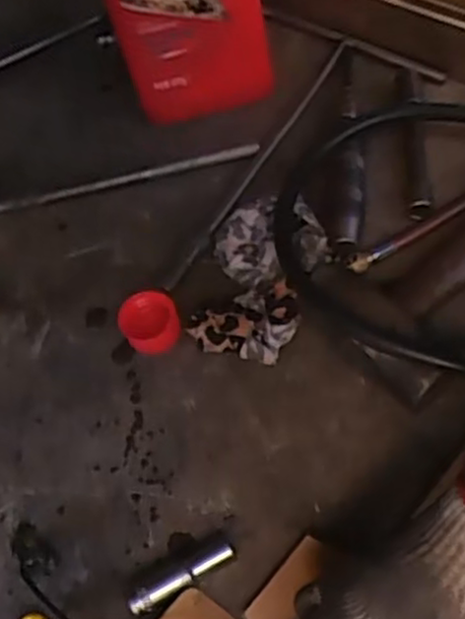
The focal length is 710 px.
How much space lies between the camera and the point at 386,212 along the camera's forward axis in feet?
2.016

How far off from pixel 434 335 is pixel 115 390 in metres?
0.247

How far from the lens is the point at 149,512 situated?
502 mm

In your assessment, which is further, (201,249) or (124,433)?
(201,249)

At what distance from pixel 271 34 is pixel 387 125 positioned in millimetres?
205

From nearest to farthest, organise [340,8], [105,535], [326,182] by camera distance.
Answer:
[105,535]
[326,182]
[340,8]

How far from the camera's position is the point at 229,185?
0.655 m

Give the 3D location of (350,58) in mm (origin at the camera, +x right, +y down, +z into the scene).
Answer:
(114, -231, 708)

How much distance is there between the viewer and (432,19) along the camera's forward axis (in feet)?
2.168

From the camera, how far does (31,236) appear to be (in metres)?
0.650

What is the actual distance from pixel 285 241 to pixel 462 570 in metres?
0.331

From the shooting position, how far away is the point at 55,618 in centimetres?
44.2

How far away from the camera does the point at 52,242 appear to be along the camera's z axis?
25.50 inches

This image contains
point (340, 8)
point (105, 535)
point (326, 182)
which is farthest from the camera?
point (340, 8)

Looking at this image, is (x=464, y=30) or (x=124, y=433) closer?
(x=124, y=433)

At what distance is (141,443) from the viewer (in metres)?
0.533

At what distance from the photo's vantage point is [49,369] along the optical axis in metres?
0.582

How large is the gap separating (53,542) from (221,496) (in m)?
0.122

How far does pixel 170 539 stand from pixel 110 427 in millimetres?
102

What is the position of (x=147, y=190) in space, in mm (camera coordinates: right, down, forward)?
(-72, -100, 661)

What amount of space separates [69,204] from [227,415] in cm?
25.4

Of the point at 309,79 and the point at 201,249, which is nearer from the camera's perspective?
the point at 201,249

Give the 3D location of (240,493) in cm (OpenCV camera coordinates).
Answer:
(0.6, 13.3, 50.0)
